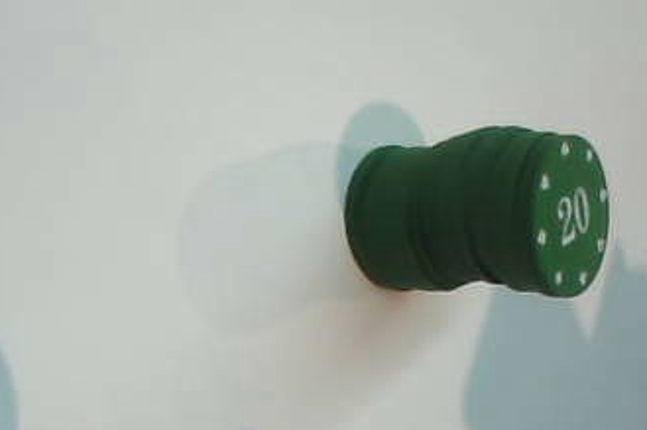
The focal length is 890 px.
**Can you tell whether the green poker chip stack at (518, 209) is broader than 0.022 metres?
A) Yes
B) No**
A)

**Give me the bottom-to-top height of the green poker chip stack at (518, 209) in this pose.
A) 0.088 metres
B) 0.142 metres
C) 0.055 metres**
C)

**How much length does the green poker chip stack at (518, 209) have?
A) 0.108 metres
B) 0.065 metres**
B)

